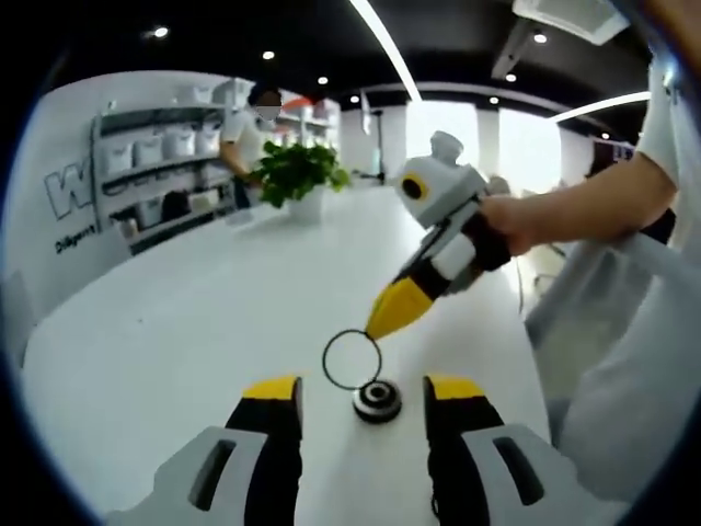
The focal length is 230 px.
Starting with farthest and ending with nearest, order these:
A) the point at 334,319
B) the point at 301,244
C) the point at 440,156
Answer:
the point at 301,244
the point at 334,319
the point at 440,156

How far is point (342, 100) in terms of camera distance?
14.199 feet

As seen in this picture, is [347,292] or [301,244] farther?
[301,244]

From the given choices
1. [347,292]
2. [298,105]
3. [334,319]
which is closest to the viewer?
[334,319]

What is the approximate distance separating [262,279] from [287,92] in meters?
4.048

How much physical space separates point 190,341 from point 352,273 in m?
0.298

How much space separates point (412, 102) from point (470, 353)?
5509 millimetres

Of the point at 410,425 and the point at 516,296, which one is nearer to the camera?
the point at 410,425

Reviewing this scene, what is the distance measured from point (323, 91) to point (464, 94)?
2.994 metres

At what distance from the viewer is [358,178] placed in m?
2.001

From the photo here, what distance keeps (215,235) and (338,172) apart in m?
0.506

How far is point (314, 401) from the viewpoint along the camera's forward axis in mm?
189

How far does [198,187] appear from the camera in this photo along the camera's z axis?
7.048ft

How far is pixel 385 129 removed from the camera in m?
4.570

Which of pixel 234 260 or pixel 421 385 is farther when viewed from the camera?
pixel 234 260

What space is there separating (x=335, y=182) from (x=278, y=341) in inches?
25.17

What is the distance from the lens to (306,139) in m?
3.253

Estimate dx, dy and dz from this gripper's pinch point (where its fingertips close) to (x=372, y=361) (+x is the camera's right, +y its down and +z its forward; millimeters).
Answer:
(12, 39, 121)

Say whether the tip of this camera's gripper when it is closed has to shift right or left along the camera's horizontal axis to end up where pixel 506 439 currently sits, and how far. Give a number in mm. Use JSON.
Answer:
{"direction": "right", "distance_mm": 44}

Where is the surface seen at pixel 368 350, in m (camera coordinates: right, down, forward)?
(0.012, 0.090, 0.251)

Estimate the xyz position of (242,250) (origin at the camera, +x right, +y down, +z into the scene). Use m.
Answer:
(-0.309, -0.052, 0.569)

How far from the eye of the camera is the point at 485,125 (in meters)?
3.727

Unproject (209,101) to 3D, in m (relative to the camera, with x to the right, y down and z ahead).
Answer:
(-1.476, -1.673, 1.508)

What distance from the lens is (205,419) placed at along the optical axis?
0.152 meters

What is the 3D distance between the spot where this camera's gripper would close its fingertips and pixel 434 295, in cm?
7.7

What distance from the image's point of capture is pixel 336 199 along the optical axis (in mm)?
1238

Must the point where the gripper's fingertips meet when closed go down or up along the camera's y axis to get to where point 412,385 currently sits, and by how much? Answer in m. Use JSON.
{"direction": "down", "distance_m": 0.054}
